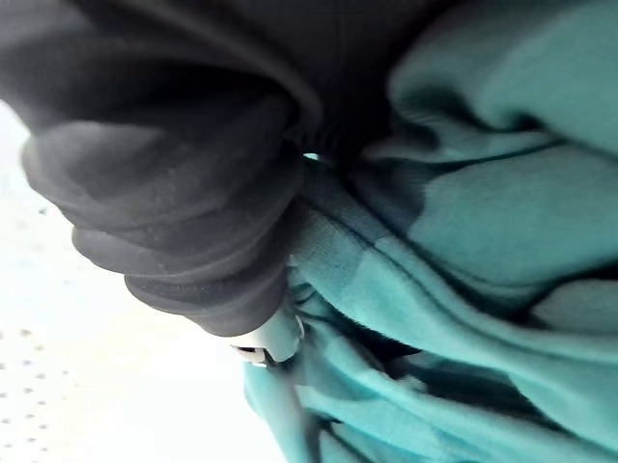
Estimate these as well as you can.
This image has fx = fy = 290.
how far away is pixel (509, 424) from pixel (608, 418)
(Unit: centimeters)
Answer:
about 2.3 cm
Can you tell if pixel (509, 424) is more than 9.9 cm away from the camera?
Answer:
nope
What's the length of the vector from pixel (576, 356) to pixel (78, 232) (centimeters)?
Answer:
about 10.1 cm
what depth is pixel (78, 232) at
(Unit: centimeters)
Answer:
about 6.1 cm
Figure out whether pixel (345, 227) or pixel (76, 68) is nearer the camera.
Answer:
pixel (76, 68)
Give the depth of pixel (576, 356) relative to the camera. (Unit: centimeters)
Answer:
about 5.4 cm
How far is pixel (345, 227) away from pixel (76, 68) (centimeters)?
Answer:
about 5.6 cm
